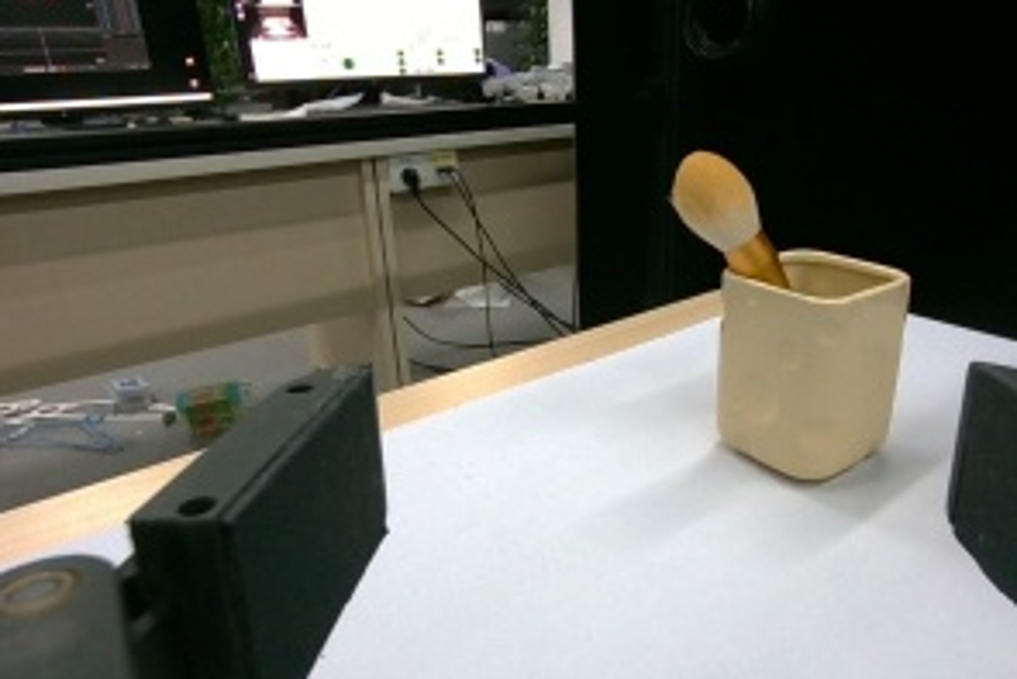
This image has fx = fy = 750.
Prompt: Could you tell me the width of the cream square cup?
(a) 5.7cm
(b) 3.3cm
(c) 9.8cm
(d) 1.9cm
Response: (c)

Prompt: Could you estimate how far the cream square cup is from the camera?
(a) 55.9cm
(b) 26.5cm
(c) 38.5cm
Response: (c)

